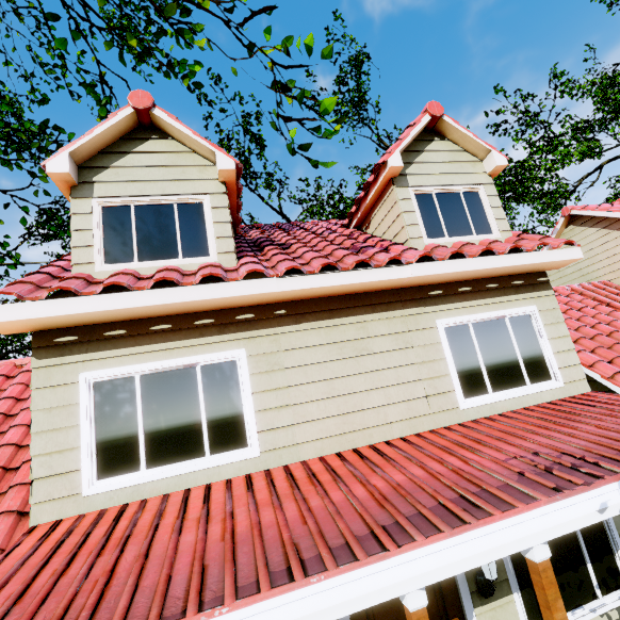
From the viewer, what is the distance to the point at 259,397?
4.53 meters

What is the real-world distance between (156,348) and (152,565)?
7.94 feet

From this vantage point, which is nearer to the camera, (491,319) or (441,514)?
(441,514)

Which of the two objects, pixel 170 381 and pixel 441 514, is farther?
pixel 170 381

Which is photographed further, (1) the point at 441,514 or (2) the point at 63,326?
(2) the point at 63,326

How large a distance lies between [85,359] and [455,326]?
5308 mm

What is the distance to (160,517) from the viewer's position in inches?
136

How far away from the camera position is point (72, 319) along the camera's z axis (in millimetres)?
4067

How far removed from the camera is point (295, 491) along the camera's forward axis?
358 centimetres

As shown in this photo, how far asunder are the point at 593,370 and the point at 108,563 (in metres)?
9.03

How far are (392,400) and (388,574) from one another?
2.62m

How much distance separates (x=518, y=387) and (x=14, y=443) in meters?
8.07

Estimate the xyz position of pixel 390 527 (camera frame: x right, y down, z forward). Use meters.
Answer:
(0.66, 1.79, 2.77)

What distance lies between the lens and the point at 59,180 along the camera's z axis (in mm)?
4706

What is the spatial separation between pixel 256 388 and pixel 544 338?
488 centimetres

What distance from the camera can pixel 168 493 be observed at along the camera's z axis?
398 centimetres

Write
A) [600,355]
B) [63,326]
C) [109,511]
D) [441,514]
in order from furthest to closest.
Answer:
[600,355] > [63,326] > [109,511] > [441,514]

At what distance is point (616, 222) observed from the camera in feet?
36.7

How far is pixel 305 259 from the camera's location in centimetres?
525

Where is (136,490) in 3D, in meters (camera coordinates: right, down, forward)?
(-2.02, 2.10, 3.96)

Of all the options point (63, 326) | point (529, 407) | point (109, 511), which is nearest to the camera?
point (109, 511)

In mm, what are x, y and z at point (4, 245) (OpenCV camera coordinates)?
(-10034, -2116, 11321)

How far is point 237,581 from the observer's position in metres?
2.41
